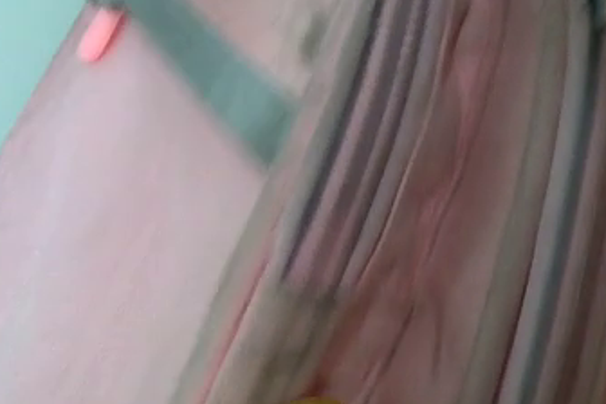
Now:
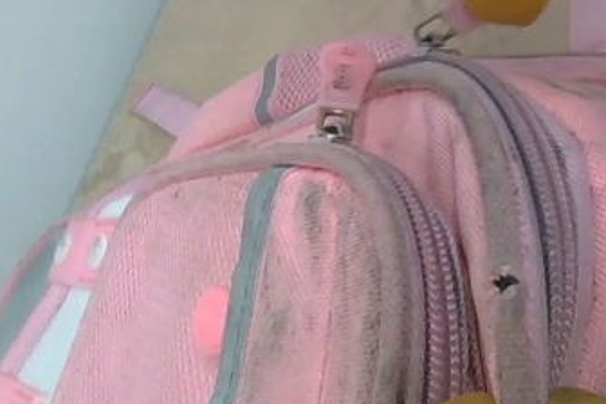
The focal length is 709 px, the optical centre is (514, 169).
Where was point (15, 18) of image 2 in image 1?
out of view
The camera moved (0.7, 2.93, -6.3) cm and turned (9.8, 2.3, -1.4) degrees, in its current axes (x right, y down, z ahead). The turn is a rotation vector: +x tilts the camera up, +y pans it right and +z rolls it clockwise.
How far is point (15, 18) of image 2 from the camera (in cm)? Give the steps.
In image 1: out of view, so can't triangulate
Estimated depth ≈ 55.4 cm
